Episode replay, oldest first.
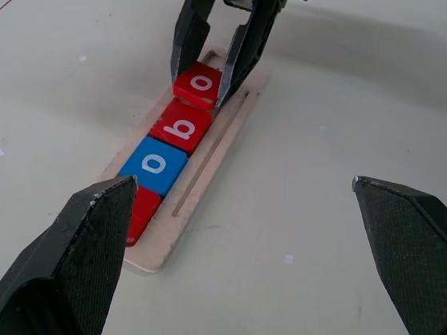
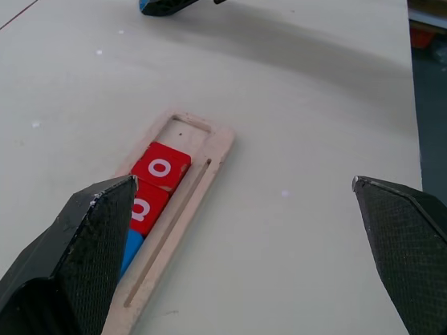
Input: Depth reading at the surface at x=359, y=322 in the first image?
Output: 15.9 cm
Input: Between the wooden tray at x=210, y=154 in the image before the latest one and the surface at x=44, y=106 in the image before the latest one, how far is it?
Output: 12.0 cm
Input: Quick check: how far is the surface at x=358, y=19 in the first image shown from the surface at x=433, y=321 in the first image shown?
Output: 28.1 cm
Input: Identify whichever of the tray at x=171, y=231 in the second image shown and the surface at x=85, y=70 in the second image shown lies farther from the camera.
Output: The surface at x=85, y=70 in the second image shown
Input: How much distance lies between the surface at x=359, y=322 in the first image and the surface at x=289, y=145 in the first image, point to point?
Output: 10.8 cm
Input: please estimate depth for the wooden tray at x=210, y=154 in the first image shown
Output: 19.9 cm
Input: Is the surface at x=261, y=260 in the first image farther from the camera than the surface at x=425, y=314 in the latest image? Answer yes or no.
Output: Yes
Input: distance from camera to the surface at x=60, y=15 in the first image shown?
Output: 25.7 cm
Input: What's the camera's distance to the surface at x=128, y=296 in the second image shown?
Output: 16.5 cm
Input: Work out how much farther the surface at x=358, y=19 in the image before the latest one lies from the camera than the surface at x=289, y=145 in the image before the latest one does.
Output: 7.1 cm
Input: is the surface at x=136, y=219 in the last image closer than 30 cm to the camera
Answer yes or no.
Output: Yes
